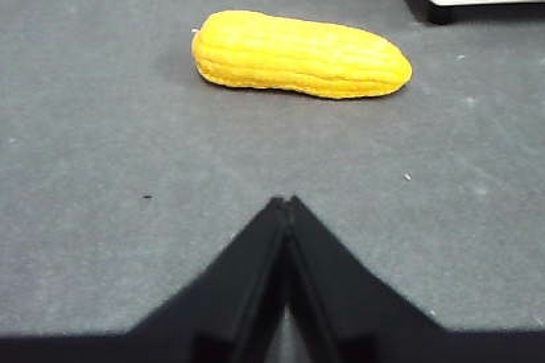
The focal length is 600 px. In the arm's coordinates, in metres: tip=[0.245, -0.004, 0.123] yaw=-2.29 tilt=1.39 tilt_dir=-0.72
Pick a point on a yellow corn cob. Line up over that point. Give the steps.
Yellow corn cob: pixel (255, 49)
Going straight down, the gripper lands: below the image
Error right in the image ≈ -0.019 m
Error up in the image ≈ 0.229 m
Image right, in the arm's axes = (cos(yaw), sin(yaw)) = (cos(-2.29), sin(-2.29)) = (-0.659, -0.752)
Image up, in the arm's axes = (-sin(yaw), cos(yaw)) = (0.752, -0.659)
Move = error right × image right + error up × image up = -0.019 × (-0.659, -0.752) + 0.229 × (0.752, -0.659) = (0.185, -0.137) m
Target = tip + move = (0.245, -0.004) + (0.185, -0.137) = (0.430, -0.141) m
Distance to move = √(0.185² + (-0.137)²) = 0.230 m
Lined up before the move (within 0.02 m)? 0.230 ≥ 0.02, so no
